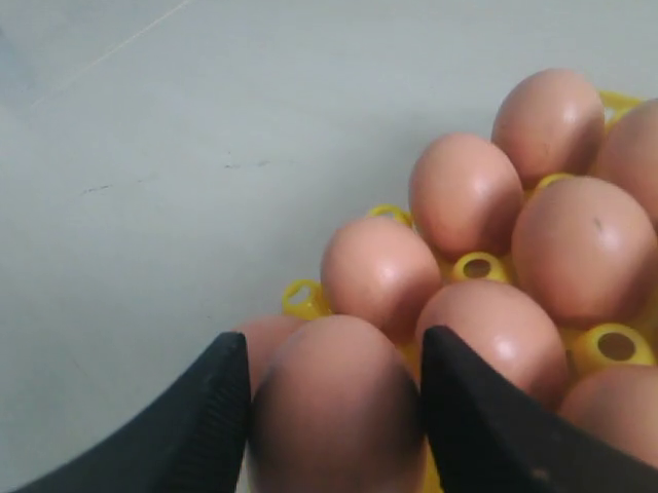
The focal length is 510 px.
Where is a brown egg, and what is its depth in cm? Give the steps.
Location: (338, 406)
Endpoints: (253, 404), (417, 404)
Apparent size = 417 - 253 = 164 px
Physical size ≈ 3.6 cm
Distance from the camera = focal length * physical size / apparent size = 510 * 3.6 / 164 = 11.2 cm
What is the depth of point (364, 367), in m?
0.109
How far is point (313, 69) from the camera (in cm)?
42.7
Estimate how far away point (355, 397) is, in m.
0.105
